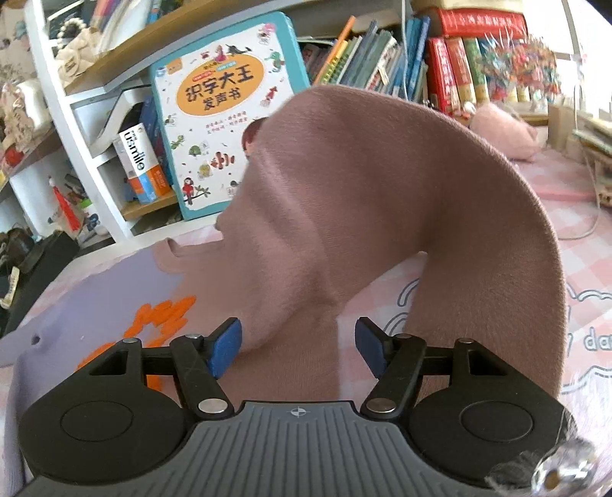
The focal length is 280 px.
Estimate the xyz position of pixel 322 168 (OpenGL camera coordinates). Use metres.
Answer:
(0.015, 0.048, -0.153)

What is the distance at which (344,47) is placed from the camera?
354 millimetres

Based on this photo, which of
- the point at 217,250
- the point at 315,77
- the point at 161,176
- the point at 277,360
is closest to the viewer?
the point at 277,360

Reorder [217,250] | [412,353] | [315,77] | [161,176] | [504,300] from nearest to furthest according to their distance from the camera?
[412,353] → [504,300] → [217,250] → [315,77] → [161,176]

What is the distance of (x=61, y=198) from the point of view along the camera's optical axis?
0.478 metres

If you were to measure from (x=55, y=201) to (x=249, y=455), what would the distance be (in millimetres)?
994

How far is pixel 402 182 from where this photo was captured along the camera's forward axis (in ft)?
0.490

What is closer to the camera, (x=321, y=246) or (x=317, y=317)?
(x=321, y=246)

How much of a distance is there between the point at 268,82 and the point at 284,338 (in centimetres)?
34.2

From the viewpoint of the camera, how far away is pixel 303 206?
0.157 metres

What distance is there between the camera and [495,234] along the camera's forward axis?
0.115 metres

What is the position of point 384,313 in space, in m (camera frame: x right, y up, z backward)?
(0.059, -0.039, -0.183)

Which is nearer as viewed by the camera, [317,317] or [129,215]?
[317,317]

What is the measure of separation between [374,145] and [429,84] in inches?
14.64

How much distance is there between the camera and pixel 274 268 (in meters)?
0.157

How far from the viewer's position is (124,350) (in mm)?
74

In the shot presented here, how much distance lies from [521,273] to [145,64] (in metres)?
0.626

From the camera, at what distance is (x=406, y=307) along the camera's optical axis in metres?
0.180

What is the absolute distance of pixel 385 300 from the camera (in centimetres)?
19.2

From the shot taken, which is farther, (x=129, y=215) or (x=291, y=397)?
(x=129, y=215)

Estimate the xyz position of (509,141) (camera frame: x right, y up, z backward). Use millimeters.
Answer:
(282, 150, -277)

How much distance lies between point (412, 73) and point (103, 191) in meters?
0.579

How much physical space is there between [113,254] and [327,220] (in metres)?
0.454
